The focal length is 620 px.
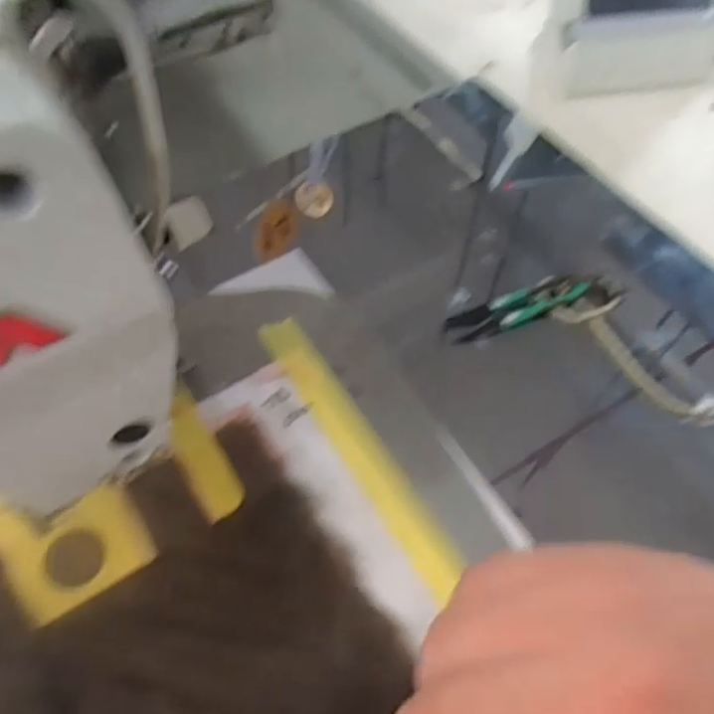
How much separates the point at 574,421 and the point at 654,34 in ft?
1.320

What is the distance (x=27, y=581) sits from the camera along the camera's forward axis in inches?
12.56

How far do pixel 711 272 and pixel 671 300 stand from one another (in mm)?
37

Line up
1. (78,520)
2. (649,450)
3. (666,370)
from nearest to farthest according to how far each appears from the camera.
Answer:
1. (78,520)
2. (649,450)
3. (666,370)

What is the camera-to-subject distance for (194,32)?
1.743ft

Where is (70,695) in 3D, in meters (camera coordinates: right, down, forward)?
(-0.132, 0.155, 0.283)

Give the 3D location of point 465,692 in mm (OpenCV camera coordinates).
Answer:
(27, 84, 154)

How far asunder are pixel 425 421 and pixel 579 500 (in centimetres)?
10.1

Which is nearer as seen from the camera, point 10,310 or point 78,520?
point 10,310

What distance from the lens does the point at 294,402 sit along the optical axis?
391 mm

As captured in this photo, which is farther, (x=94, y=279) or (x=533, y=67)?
(x=533, y=67)

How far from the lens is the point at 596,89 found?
589 millimetres

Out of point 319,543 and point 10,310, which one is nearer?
point 10,310

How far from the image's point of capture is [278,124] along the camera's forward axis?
0.553 metres

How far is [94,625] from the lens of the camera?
308 mm

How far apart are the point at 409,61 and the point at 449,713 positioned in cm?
59.3

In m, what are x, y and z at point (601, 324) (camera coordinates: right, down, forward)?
(0.167, -0.022, 0.423)

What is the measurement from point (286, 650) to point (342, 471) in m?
0.103

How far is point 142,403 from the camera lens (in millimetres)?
245

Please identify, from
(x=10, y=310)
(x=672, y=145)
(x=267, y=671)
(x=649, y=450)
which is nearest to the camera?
(x=10, y=310)

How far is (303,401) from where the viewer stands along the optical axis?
1.283ft

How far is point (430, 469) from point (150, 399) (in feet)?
0.605

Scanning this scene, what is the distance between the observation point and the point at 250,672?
0.302m
